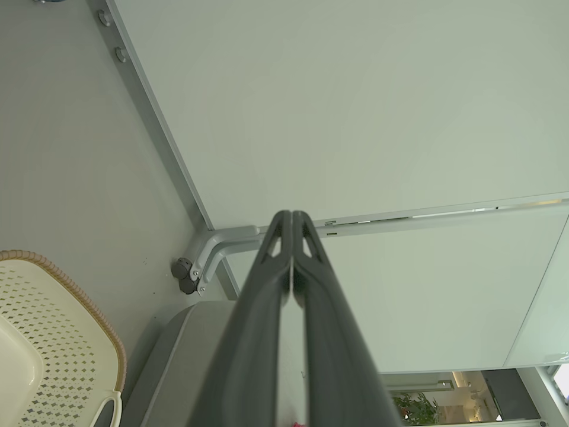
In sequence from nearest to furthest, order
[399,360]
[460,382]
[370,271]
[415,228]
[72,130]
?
1. [72,130]
2. [415,228]
3. [370,271]
4. [399,360]
5. [460,382]

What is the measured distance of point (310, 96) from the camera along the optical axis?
0.703 metres

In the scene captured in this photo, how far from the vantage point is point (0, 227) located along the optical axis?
433 millimetres

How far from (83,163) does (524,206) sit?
1.184m

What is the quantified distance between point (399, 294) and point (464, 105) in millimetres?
730

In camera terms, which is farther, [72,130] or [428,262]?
[428,262]

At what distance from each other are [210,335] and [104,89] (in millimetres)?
626

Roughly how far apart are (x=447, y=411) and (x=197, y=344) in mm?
5090

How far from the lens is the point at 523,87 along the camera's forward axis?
65.0 centimetres

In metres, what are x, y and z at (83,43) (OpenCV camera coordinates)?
(-0.445, -0.377, 0.611)

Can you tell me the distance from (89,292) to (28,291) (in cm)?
20.6

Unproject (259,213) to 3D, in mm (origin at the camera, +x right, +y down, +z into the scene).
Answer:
(-79, -1, 942)

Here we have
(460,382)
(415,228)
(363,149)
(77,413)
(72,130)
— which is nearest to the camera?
(77,413)

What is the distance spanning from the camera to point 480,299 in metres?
1.124

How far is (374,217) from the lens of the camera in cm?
92.9

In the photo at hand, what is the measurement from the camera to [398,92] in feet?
2.235

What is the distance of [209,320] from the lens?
2.296 feet

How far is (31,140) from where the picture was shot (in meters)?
0.489

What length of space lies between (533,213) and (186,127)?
105.8 centimetres

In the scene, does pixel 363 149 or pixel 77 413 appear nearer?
pixel 77 413

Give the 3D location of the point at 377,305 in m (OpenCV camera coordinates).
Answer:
(0.377, 0.371, 1.183)

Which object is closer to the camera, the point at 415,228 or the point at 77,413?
the point at 77,413

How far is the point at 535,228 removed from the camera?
910mm
